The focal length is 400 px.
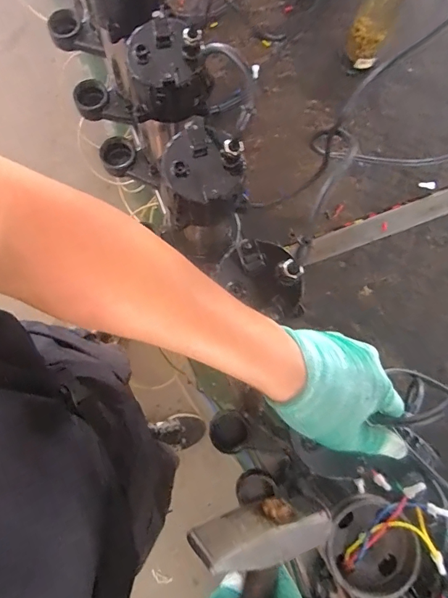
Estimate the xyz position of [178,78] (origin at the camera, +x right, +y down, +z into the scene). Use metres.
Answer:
(-0.049, -0.236, 0.416)

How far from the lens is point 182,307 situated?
269 mm

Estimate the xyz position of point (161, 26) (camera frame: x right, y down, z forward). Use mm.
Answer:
(-67, -294, 415)

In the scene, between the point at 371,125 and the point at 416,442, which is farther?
the point at 371,125

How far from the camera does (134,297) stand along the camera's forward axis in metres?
0.256

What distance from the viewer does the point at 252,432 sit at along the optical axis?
1.858 ft

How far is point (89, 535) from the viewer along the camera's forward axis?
0.960 ft

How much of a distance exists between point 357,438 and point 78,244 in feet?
0.880

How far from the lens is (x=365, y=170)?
0.657 m

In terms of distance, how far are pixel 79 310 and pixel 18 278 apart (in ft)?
0.140

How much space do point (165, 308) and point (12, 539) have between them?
0.502ft

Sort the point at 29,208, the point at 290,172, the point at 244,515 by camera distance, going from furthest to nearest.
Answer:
the point at 290,172
the point at 244,515
the point at 29,208

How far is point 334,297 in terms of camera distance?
630 millimetres

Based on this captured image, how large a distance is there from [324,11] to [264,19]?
0.100 metres

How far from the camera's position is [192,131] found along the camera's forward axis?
0.398 m

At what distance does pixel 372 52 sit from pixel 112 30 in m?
0.419

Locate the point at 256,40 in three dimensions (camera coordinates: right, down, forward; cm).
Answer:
(5.5, -44.7, 67.9)

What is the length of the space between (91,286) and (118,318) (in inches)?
1.37

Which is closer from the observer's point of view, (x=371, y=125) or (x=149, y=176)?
(x=149, y=176)

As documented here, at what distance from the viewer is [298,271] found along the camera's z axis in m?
0.368

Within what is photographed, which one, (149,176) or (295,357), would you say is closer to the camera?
(295,357)

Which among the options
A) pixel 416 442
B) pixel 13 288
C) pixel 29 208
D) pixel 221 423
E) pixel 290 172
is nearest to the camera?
pixel 29 208

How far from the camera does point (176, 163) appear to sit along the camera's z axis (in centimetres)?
39.5
